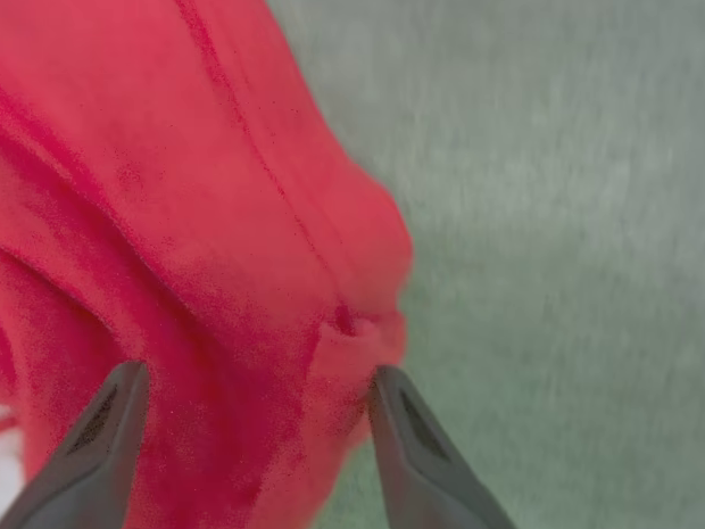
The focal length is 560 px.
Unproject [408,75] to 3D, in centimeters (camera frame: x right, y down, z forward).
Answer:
(1.1, -3.9, 12.2)

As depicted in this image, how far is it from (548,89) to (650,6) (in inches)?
1.06

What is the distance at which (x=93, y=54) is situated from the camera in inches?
4.18

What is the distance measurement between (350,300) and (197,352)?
0.106 feet

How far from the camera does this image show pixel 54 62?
0.346 ft

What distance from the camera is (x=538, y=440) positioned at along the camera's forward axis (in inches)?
4.75

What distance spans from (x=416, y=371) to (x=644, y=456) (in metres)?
0.047

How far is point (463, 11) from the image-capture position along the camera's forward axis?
0.123 metres

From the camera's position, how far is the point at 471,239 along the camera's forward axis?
0.121 metres

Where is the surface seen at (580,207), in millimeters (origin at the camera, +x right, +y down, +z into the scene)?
(45, -11, 124)

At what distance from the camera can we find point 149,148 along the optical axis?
0.107 meters

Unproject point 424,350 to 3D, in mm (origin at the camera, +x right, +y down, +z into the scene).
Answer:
(14, 18, 120)

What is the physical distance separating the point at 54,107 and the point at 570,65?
105 mm

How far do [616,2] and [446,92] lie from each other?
0.039m

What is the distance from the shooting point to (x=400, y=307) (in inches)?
4.71

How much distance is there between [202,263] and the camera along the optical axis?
107mm

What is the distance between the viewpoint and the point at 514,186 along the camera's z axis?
123mm

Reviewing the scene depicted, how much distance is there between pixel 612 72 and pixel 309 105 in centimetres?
6.2
